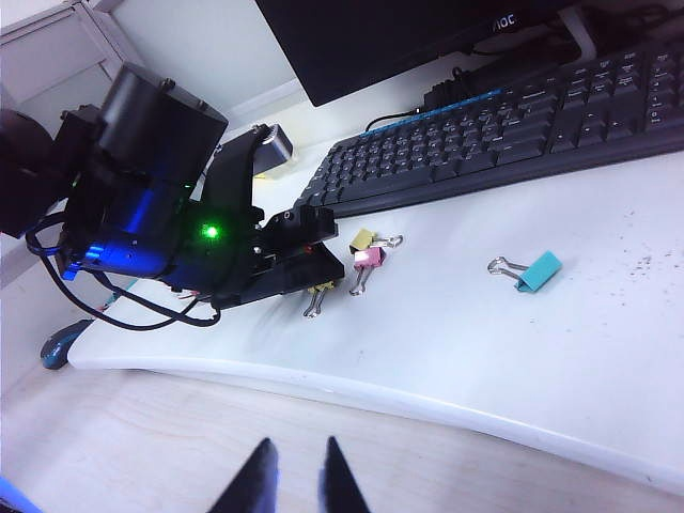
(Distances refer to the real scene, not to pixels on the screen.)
Input: How far off is the point at <492, 64> from the point at <45, 343>?
Output: roughly 72.6 centimeters
Input: I need to know: is the point at <329, 315> nearer the camera than the point at <464, 337> is? Return a boolean.
Output: false
Input: Estimate the true distance between the point at <128, 176> and the point at <464, 337>.
Output: roughly 20.6 centimeters
